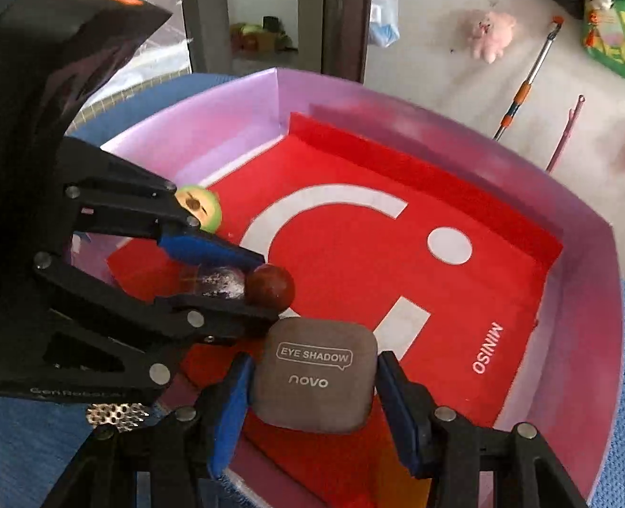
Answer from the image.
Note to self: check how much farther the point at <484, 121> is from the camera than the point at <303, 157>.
73.4 centimetres
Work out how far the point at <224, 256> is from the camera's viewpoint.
14.4 centimetres
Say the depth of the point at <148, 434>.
6.4 centimetres
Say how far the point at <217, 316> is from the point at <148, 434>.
5.7 centimetres
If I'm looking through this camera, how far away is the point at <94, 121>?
39.8 centimetres
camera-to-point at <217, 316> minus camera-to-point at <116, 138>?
-5.2 centimetres
